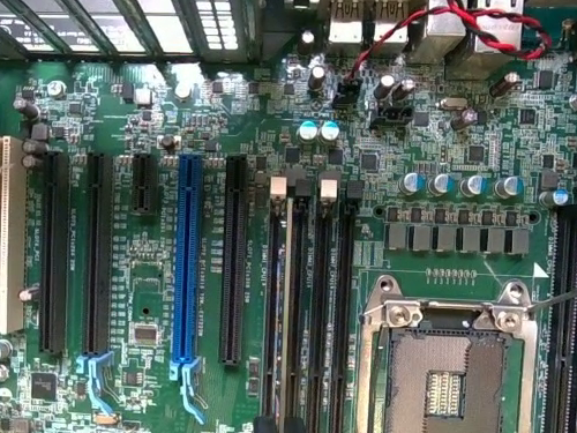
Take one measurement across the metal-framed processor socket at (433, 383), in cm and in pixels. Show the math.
True size ≈ 7.7 cm
Edges: (359, 380), (533, 389)
Size in the image = √((533 − 359)² + (389 − 380)²) = 174 px
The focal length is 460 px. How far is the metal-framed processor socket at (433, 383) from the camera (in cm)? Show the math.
Distance = focal length × true size ÷ size in the image = 460 × 7.7 ÷ 174 = 20.4 cm
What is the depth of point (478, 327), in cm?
19.9
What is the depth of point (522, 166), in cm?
19.6
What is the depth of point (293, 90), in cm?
20.0
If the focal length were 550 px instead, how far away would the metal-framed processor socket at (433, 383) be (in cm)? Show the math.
Distance = focal length × true size ÷ size in the image = 550 × 7.7 ÷ 174 = 24.3 cm
